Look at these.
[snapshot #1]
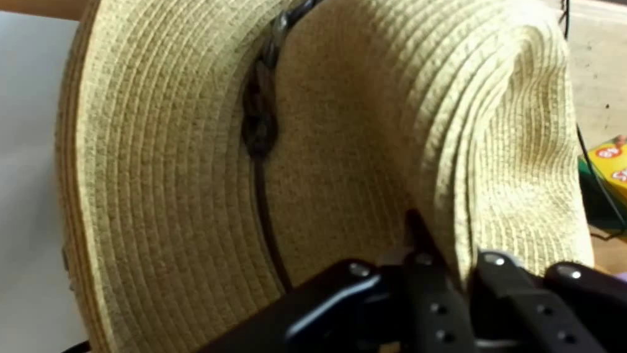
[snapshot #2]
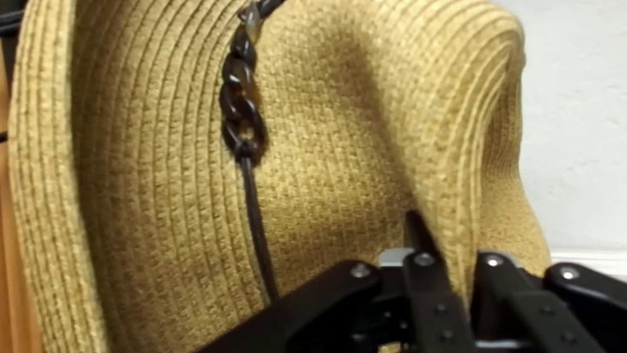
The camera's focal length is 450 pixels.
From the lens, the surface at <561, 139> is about 327 mm away.
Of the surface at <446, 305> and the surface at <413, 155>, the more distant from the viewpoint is the surface at <413, 155>.
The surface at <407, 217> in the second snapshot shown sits 156 mm from the camera.
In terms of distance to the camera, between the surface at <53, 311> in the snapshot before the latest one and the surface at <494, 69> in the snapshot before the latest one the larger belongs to the surface at <53, 311> in the snapshot before the latest one.
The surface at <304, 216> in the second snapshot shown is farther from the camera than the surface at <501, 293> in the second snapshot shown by 58 mm.
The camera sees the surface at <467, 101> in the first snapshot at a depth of 132 mm.
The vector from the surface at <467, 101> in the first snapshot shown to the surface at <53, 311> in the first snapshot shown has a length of 282 mm.
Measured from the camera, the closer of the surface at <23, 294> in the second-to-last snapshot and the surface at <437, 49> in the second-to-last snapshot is the surface at <437, 49> in the second-to-last snapshot.
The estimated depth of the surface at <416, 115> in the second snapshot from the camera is 122 mm.
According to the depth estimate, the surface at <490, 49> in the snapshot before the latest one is 139 mm from the camera.
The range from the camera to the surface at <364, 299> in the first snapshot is 114 mm.
